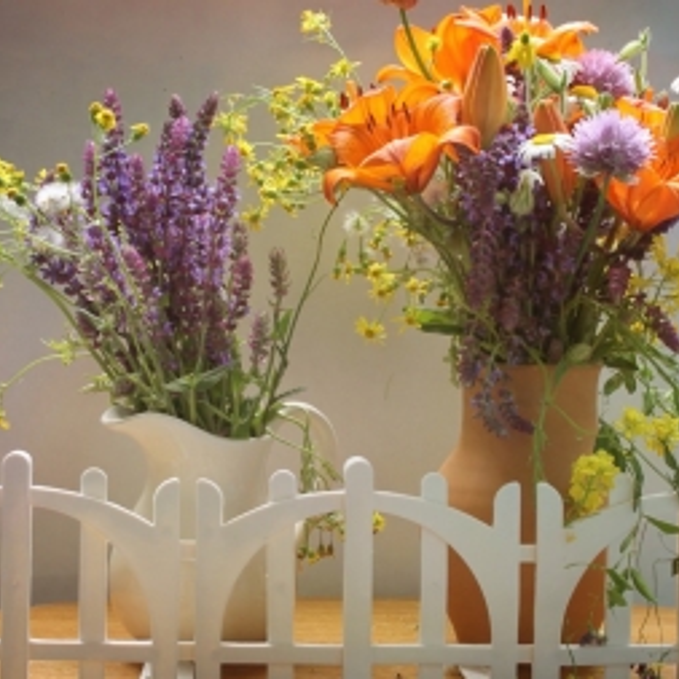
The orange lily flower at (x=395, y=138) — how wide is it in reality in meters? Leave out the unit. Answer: 0.11
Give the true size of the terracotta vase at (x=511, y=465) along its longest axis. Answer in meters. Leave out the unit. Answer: 0.22
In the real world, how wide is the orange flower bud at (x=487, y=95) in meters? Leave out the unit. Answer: 0.03
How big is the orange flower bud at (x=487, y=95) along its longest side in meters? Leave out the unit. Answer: 0.07
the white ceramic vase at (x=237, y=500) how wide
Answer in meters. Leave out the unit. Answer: 0.16
